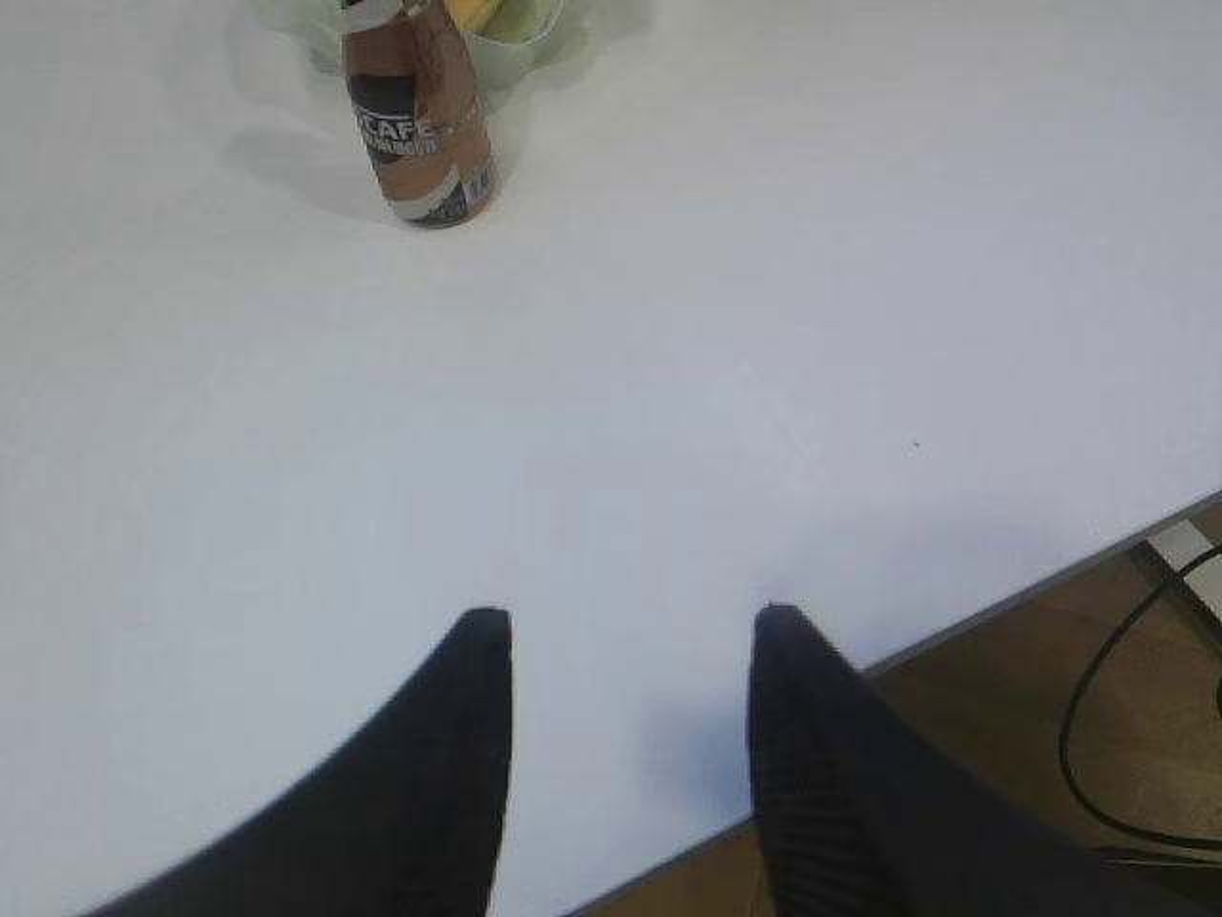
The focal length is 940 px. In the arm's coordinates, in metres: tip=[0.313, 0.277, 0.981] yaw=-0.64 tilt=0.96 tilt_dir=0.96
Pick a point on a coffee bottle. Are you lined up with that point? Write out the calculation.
Coffee bottle: at (409, 71)
Spot straight below the gripper: (647, 911)
Offset right in the picture ≈ -0.097 m
Offset up in the picture ≈ 0.309 m
Picture right, in the arm's axes = (cos(yaw), sin(yaw)) = (cos(-0.64), sin(-0.64)) = (0.802, -0.597)
Picture up, in the arm's axes = (-sin(yaw), cos(yaw)) = (0.597, 0.802)
Move = offset right * picture right + offset up * picture up = -0.097 * (0.802, -0.597) + 0.309 * (0.597, 0.802) = (0.107, 0.306) m
Target = tip + move = (0.313, 0.277) + (0.107, 0.306) = (0.420, 0.583) m
Distance to move = sqrt(0.107^2 + 0.306^2) = 0.324 m
Lined up (within 0.02 m)? 0.324 >= 0.02, so no
